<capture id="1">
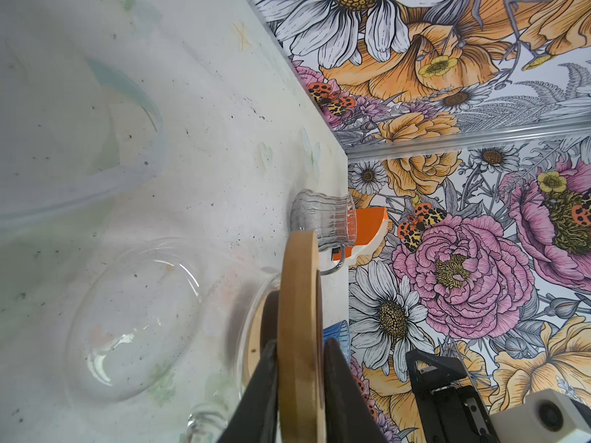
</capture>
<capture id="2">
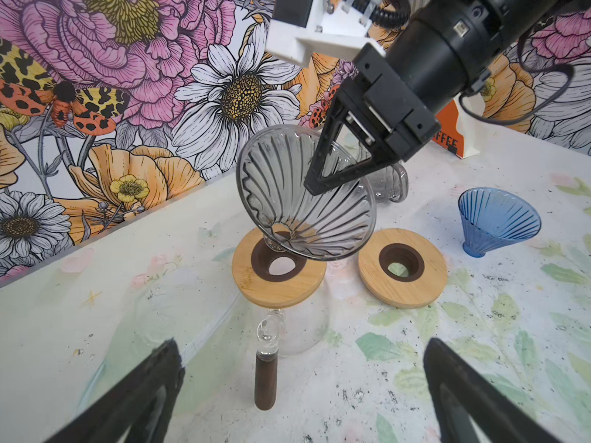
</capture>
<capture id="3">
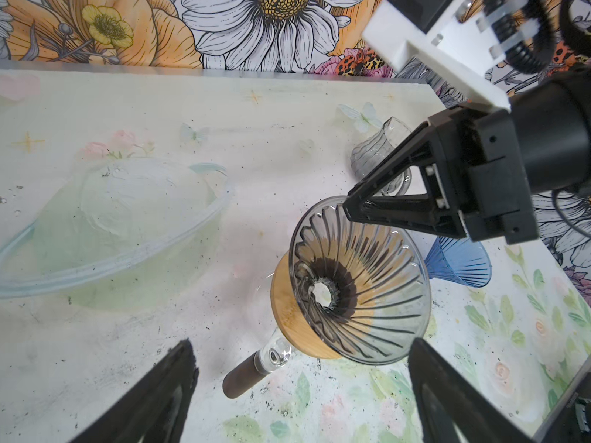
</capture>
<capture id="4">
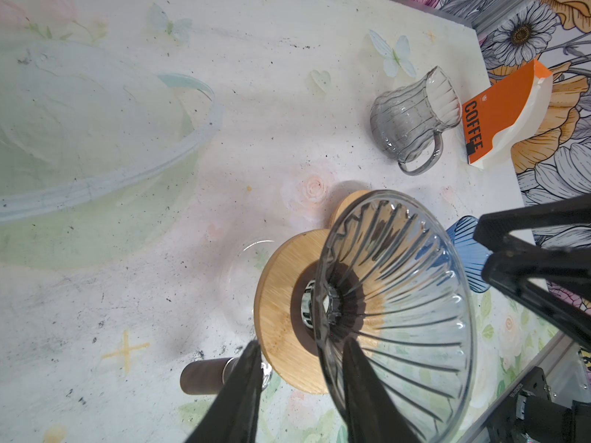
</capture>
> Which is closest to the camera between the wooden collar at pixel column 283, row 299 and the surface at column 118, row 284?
wooden collar at pixel column 283, row 299
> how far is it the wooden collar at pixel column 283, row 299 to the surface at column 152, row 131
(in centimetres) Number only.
21.0
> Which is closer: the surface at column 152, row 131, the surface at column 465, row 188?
surface at column 152, row 131
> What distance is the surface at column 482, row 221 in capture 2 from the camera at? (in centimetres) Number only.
36.6
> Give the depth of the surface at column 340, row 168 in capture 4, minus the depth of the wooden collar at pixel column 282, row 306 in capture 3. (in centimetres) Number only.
13.9
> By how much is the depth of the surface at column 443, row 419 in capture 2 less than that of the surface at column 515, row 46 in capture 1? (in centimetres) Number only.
33.4
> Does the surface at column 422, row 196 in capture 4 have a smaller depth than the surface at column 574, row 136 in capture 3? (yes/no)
No.
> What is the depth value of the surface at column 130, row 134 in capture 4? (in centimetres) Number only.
24.4
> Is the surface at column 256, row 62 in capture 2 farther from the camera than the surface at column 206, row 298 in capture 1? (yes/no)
Yes.
